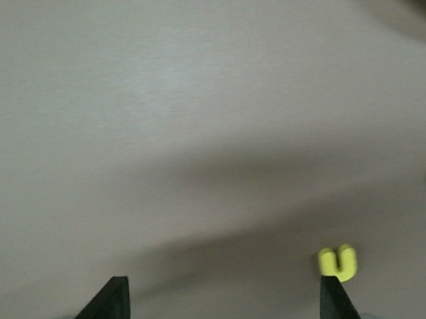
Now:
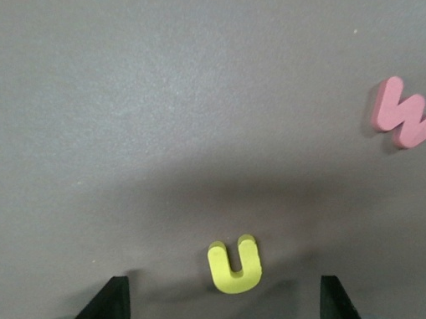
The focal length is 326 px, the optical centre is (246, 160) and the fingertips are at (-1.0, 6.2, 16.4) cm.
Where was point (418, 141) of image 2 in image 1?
out of view
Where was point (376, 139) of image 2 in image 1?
out of view
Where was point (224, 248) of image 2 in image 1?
[332, 253]
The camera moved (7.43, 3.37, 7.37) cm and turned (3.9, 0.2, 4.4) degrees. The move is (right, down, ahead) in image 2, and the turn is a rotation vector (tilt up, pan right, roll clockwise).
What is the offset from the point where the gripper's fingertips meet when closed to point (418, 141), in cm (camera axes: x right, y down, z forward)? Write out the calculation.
Same point in image 1: out of view, so can't triangulate
Estimated depth ≈ 15.3 cm
Right of the camera = (x − centre x) × depth ÷ focal length = (418 − 246) × 15.3 ÷ 326 = 8.1 cm
Down from the camera = (y − centre y) × depth ÷ focal length = (141 − 160) × 15.3 ÷ 326 = -0.9 cm
From the fingertips = (right, down, depth) − fingertips = (8.1, -0.9, 15.3) − (-1.0, 6.2, 16.4) = (9.1, -7.1, -1.1) cm
Is that point where the fingertips would close? no
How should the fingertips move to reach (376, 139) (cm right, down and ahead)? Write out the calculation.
Same point in image 1: out of view, so can't triangulate
Estimated depth ≈ 15.9 cm
Right of the camera = (x − centre x) × depth ÷ focal length = (376 − 246) × 15.9 ÷ 326 = 6.3 cm
Down from the camera = (y − centre y) × depth ÷ focal length = (139 − 160) × 15.9 ÷ 326 = -1.0 cm
From the fingertips = (right, down, depth) − fingertips = (6.3, -1.0, 15.9) − (-1.0, 6.2, 16.4) = (7.3, -7.2, -0.5) cm
Is that point where the fingertips would close? no
